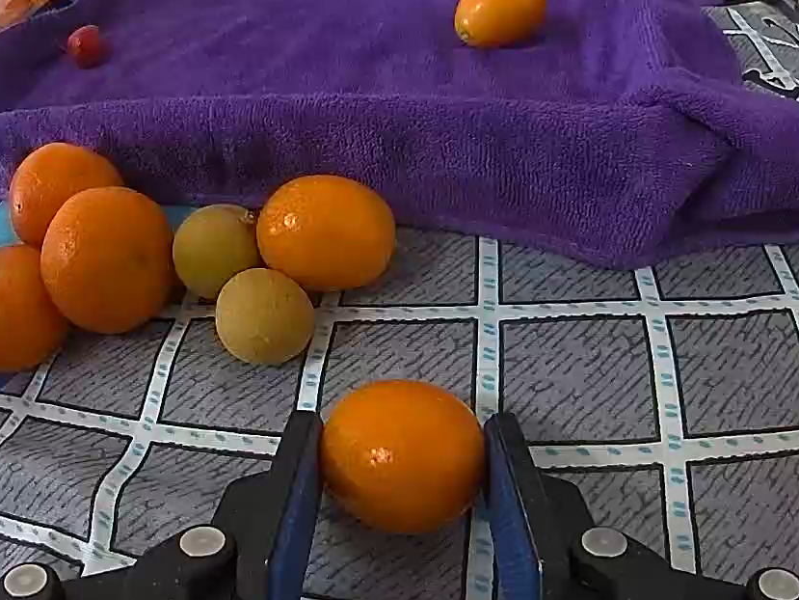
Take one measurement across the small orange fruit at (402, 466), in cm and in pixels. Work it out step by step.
Real size ≈ 2.9 cm
Edges: (402, 380), (402, 532)
Size in pixels = 532 - 380 = 152 px
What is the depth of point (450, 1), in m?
0.265
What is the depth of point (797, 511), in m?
0.101
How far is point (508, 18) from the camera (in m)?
0.218
